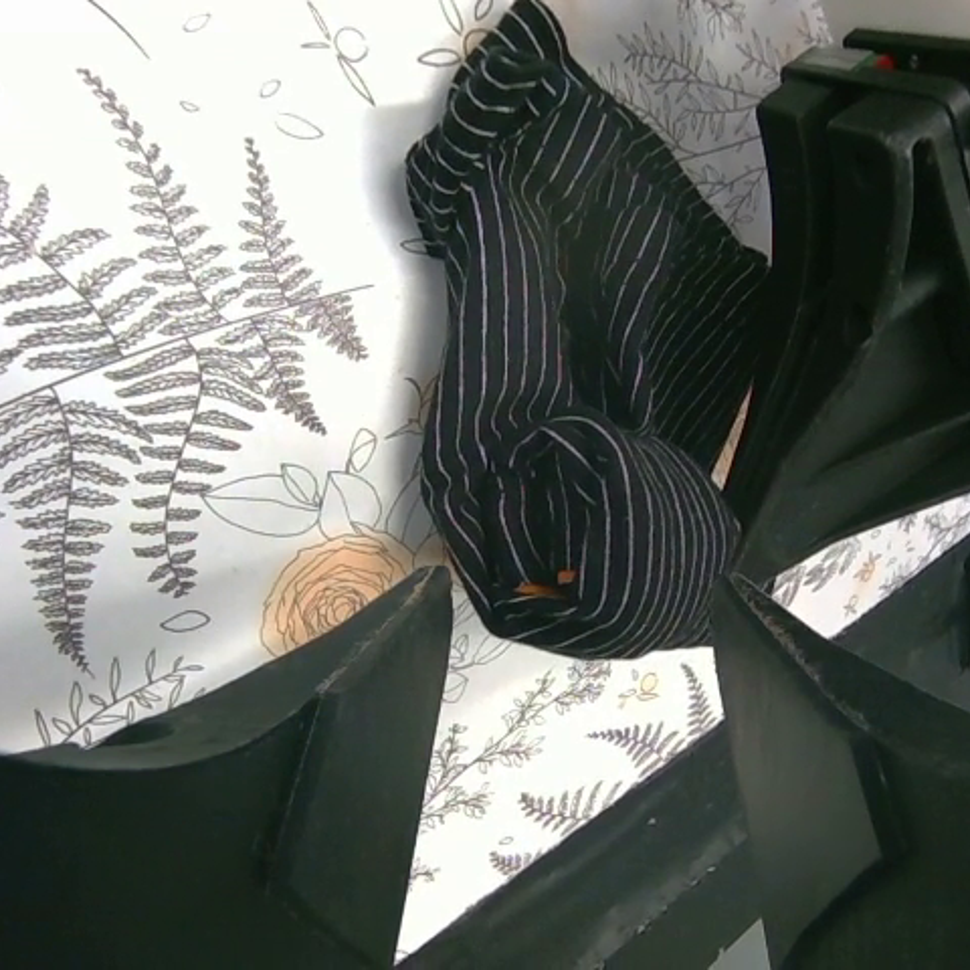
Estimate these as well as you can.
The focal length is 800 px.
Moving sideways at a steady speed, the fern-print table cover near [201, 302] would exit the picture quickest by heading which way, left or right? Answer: left
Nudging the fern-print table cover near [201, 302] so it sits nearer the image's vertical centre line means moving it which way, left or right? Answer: right
